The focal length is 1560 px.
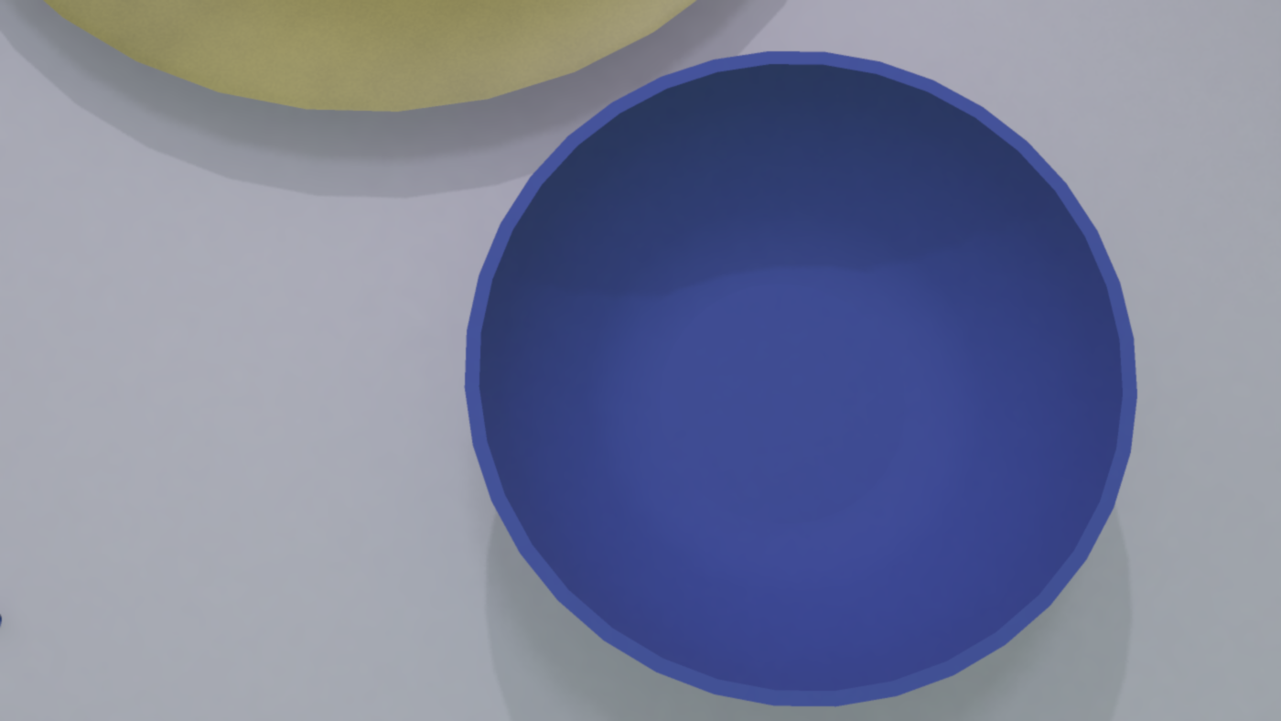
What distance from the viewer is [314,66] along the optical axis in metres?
0.36

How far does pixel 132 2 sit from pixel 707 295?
0.15 m

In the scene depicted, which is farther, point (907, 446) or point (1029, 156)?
point (907, 446)

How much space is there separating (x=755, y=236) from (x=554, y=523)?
8.6 cm

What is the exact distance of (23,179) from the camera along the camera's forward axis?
37.5cm

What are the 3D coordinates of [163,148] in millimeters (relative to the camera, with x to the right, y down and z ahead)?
(-115, -51, 377)

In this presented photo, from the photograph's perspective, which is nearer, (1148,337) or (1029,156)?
(1029,156)

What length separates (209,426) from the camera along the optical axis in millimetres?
362

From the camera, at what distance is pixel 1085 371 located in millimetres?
332

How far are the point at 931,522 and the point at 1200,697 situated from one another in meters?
0.07

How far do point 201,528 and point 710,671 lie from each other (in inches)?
4.93

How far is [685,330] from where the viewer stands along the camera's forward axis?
0.36 m

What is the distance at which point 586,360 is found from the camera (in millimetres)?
354

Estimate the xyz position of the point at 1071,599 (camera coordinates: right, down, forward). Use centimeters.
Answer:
(9.8, 5.4, 35.4)

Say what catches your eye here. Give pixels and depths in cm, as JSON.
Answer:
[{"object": "bowl", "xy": [801, 379], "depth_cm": 36.1}]

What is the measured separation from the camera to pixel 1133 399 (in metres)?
0.32

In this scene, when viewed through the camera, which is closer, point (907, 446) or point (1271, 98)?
point (907, 446)

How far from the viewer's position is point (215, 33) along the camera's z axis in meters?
0.37
